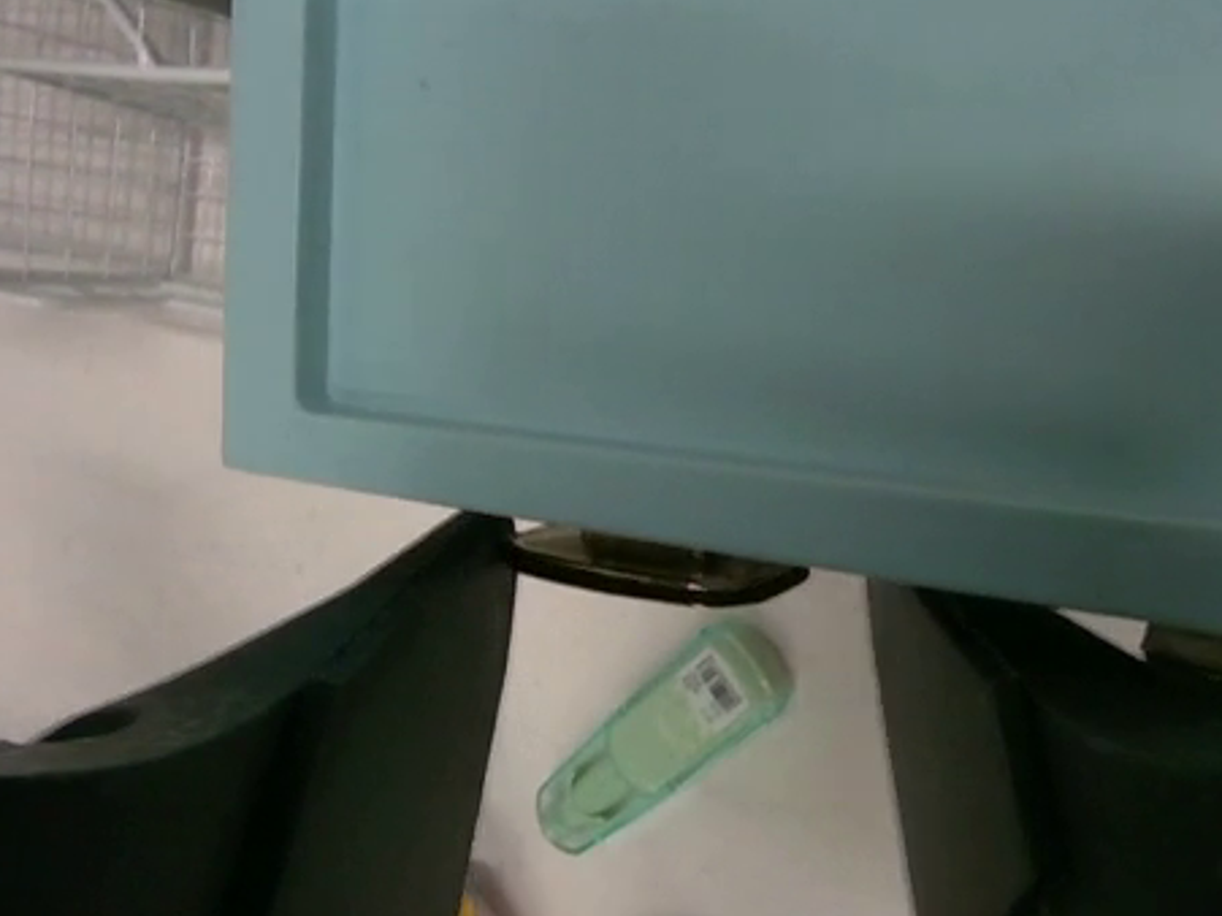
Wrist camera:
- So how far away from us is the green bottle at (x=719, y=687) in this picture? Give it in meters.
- 0.250 meters
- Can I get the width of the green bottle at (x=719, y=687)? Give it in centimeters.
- 2.4 centimeters
